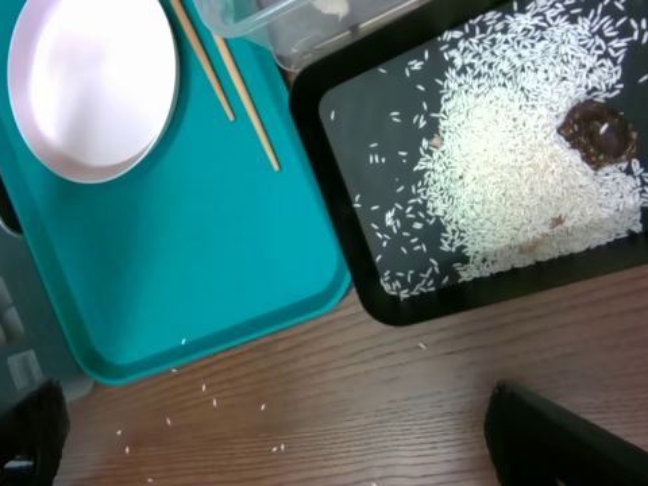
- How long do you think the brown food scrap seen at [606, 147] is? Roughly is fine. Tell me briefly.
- Probably 44 mm.
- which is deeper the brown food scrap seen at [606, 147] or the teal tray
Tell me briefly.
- The teal tray is the more distant one.
